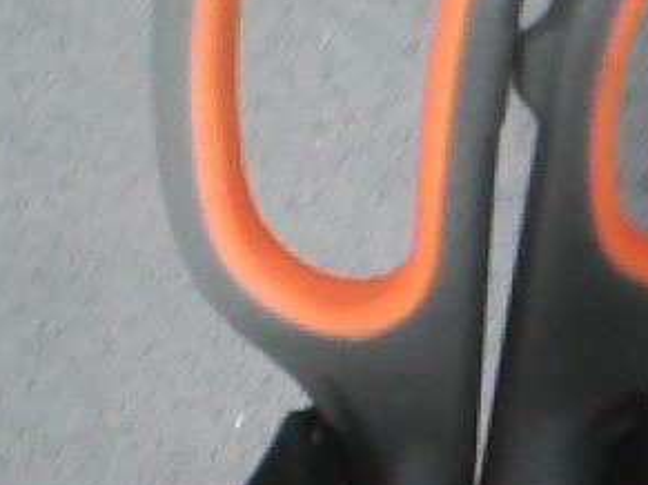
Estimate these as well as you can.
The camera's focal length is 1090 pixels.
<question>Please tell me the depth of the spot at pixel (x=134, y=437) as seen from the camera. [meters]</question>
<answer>0.466 meters.</answer>
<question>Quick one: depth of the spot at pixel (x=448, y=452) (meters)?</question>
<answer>0.112 meters.</answer>
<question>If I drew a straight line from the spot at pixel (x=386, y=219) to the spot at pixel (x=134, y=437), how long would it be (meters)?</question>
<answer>0.143 meters.</answer>
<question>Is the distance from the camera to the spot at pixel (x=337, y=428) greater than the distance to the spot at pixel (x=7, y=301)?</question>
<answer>No.</answer>
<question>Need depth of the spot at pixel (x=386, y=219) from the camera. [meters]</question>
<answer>0.408 meters.</answer>
